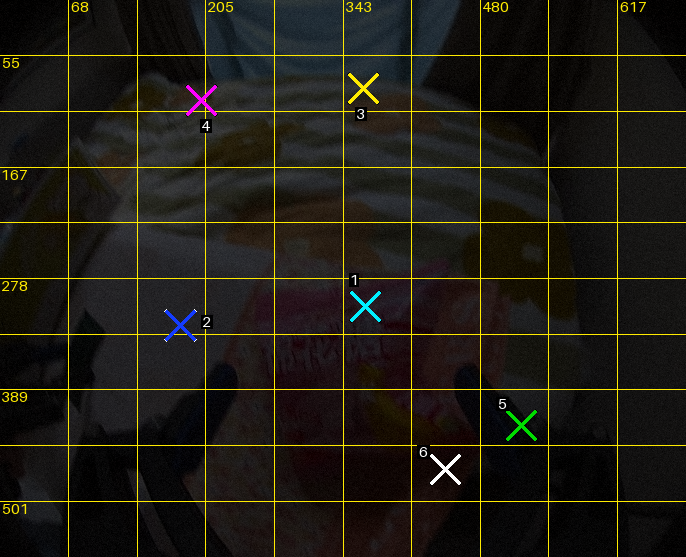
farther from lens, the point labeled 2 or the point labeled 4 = the point labeled 4
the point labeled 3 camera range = 62.8 centimetres
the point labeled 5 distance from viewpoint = 6.3 centimetres
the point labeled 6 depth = 9.6 centimetres
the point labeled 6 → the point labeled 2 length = 19.5 centimetres
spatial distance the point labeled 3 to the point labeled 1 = 81.8 centimetres
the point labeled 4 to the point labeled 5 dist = 111.2 centimetres
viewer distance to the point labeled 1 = 10.9 centimetres
